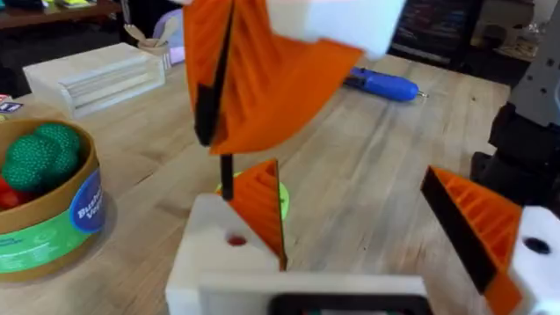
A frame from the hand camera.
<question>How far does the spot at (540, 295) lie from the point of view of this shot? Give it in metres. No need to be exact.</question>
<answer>Approximately 0.09 metres.</answer>
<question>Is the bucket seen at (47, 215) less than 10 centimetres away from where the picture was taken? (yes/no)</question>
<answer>No.</answer>
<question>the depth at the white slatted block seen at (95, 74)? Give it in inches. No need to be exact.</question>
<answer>Approximately 20 inches.</answer>
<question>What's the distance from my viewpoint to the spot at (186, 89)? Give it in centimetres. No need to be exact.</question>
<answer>Approximately 62 centimetres.</answer>
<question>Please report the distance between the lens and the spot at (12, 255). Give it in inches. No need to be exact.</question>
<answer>Approximately 10 inches.</answer>
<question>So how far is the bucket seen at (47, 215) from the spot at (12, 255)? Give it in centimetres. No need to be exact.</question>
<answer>Approximately 5 centimetres.</answer>
